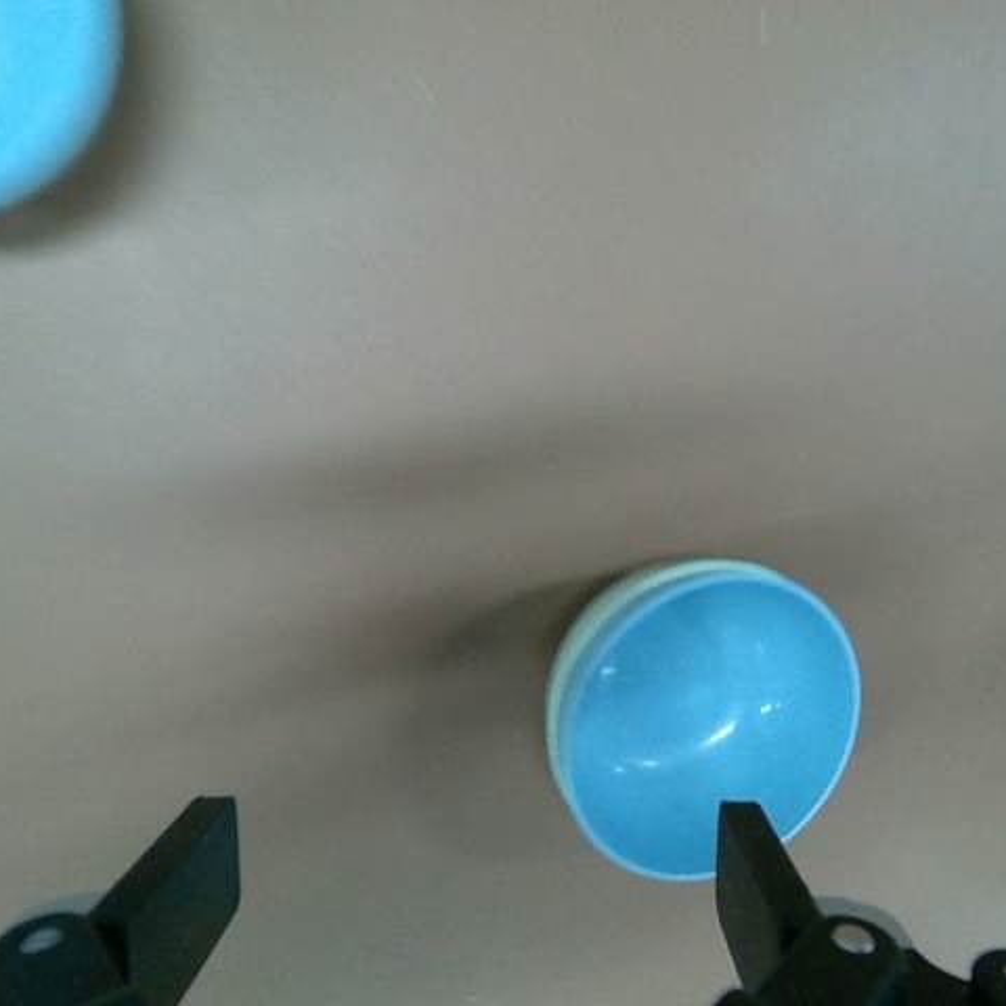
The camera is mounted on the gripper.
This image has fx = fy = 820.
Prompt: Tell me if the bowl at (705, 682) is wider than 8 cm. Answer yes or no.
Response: Yes.

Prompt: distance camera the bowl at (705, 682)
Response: 376 mm.

